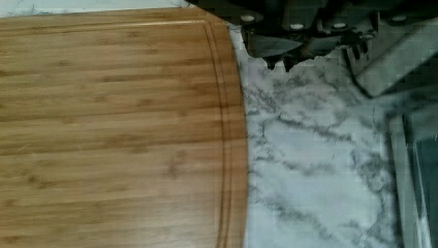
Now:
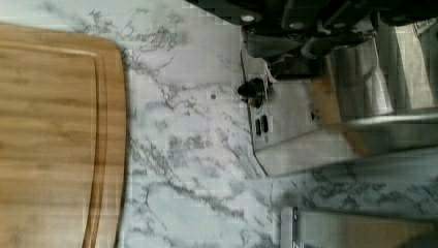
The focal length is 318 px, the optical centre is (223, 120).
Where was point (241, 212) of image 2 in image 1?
[348, 136]
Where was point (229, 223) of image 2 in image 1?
[339, 146]
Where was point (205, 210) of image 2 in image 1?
[315, 137]
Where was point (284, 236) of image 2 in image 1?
[396, 144]
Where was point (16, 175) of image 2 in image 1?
[163, 122]
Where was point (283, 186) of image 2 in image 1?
[384, 109]
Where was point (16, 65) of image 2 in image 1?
[146, 40]
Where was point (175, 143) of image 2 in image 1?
[278, 85]
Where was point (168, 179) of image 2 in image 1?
[278, 115]
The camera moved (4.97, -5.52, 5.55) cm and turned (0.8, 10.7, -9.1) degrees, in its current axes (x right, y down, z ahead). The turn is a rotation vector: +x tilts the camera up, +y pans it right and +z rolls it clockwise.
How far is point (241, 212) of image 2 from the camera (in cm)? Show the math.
Match in image 1: (348, 136)
Lens distortion: small
Corrected for the turn = (348, 136) rotated by (-0.8, -10.7, 9.1) degrees = (280, 154)
Parallax in y = 154 − 212 = -58 px
Pixels from centre = 154 − 120 = 34 px
Depth = (focal length × move down − pixels from centre × move ahead) ÷ parallax = (318 × (-5.52) − 34 × 5.55) ÷ (-58) = (-1755.36 − 188.7) ÷ (-58) = -1944.06 ÷ (-58) = 33.5 cm
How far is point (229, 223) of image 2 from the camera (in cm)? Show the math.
Match in image 1: (339, 146)
Lens distortion: small
Corrected for the turn = (339, 146) rotated by (-0.8, -10.7, 9.1) degrees = (270, 162)
Parallax in y = 162 − 223 = -61 px
Pixels from centre = 162 − 120 = 42 px
Depth = (focal length × move down − pixels from centre × move ahead) ÷ parallax = (318 × (-5.52) − 42 × 5.55) ÷ (-61) = (-1755.36 − 233.1) ÷ (-61) = -1988.46 ÷ (-61) = 32.6 cm
